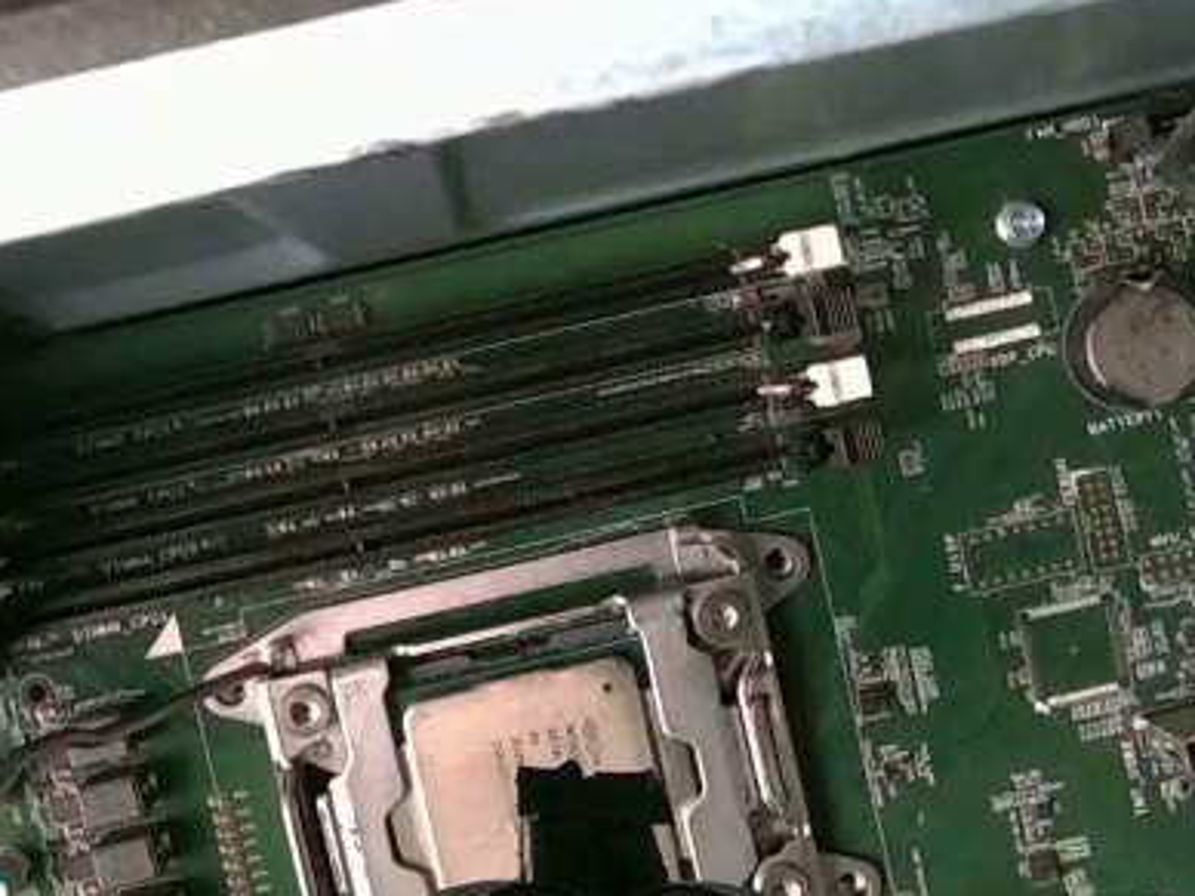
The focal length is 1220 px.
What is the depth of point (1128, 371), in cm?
19.8
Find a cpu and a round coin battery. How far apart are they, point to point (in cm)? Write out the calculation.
Cpu: at (515, 746), depth ≈ 19.5 cm
Round coin battery: at (1138, 340), depth ≈ 19.8 cm
Difference in the image plane ≈ 12.1 cm
Depth difference = 19.8 − 19.5 = 0.3 cm
Distance = √(difference in the image plane² + depth difference²) = √(12.1² + 0.3²) = 12.1 cm
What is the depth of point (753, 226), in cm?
20.2
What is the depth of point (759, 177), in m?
0.20
